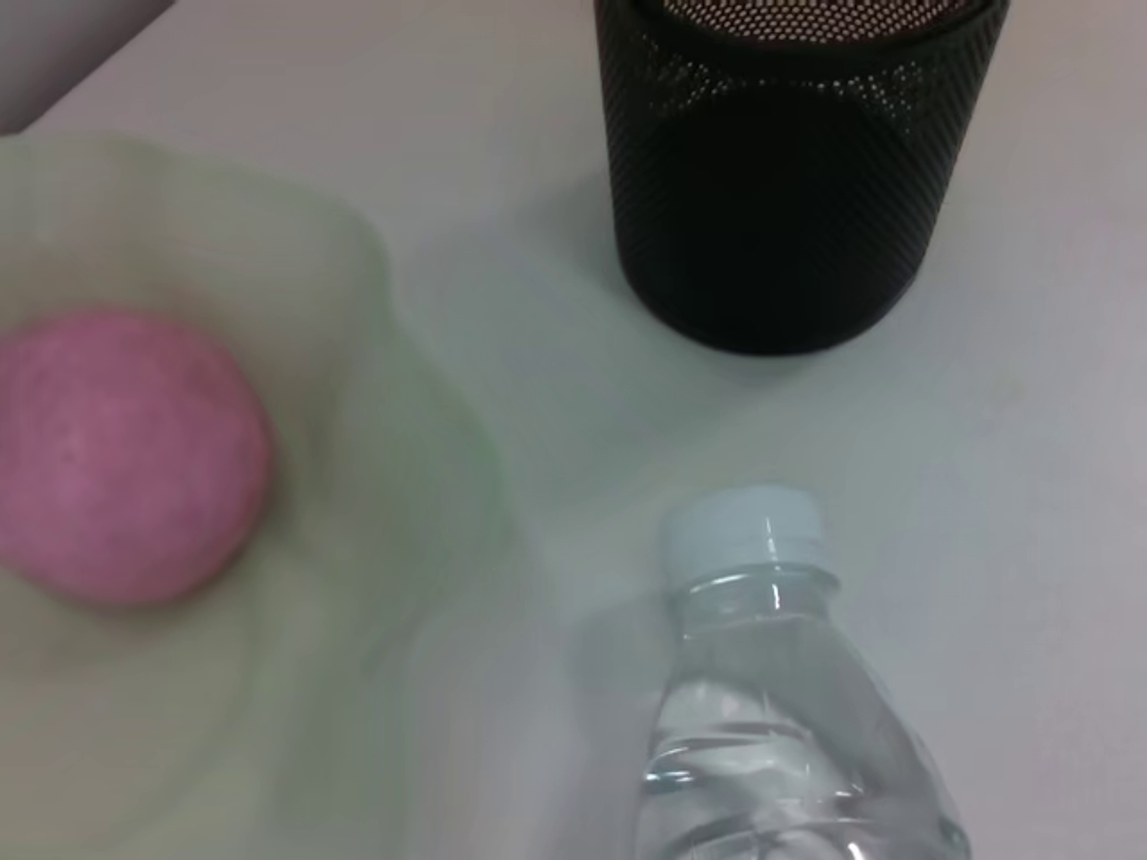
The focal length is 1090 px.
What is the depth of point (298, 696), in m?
0.25
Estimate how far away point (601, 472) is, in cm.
26.5
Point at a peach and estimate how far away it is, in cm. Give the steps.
Location: (117, 457)
Endpoints: (137, 314), (137, 604)
Span in pixels = 604 − 314 = 290 px
Physical span ≈ 6.3 cm
Distance from the camera = focal length × physical span / span in pixels = 1090 × 6.3 / 290 = 23.7 cm
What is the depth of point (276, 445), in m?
0.27
